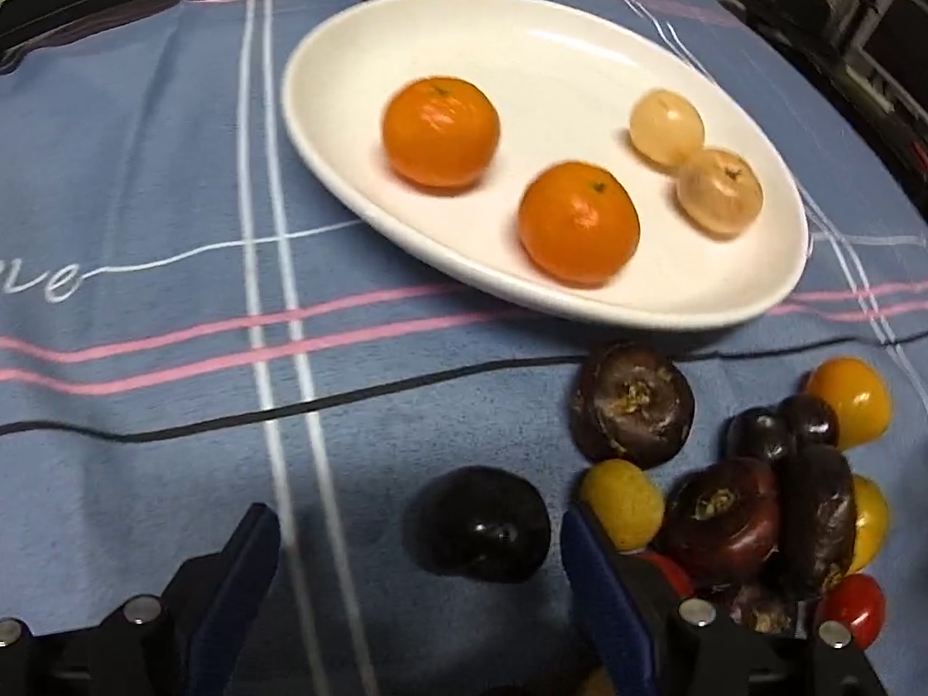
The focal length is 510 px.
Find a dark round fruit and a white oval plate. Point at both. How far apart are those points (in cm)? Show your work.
Dark round fruit: pixel (485, 524), depth ≈ 12.5 cm
White oval plate: pixel (584, 43), depth ≈ 25.9 cm
Difference in the image plane ≈ 26.3 cm
Depth difference = 25.9 − 12.5 = 13.4 cm
Distance = √(difference in the image plane² + depth difference²) = √(26.3² + 13.4²) = 29.5 cm
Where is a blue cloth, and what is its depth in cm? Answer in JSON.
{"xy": [46, 442], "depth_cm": 13.3}
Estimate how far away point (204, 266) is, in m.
0.176
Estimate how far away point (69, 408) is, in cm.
14.2
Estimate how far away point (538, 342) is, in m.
0.175
